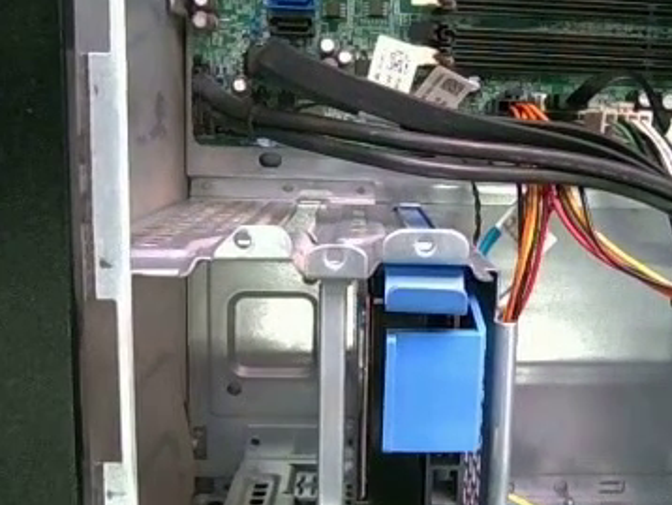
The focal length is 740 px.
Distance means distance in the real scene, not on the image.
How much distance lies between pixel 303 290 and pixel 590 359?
0.423 feet

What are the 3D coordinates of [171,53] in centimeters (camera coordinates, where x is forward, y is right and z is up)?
(27.2, -5.8, 7.1)

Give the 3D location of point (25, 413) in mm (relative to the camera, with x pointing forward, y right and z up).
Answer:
(141, -56, -29)

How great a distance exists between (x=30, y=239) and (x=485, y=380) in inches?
3.81

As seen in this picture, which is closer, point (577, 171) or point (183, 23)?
point (577, 171)

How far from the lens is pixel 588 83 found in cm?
25.3

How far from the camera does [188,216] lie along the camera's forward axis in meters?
0.230

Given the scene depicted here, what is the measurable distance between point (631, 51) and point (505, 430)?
17.5cm

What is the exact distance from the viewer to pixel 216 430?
32.1cm

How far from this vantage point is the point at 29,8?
0.130m

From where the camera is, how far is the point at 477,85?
10.80 inches

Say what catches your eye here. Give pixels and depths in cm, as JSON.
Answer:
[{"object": "metal drive cage", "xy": [254, 355], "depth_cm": 31.8}, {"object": "disk", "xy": [432, 378], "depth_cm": 15.5}]

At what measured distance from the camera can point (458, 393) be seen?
15.5cm

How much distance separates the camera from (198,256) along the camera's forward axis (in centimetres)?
15.3

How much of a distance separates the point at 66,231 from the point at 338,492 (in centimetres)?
7.9

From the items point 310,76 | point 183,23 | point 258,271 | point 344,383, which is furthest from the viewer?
point 258,271

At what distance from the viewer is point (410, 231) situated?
0.487 ft

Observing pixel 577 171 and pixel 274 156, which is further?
pixel 274 156
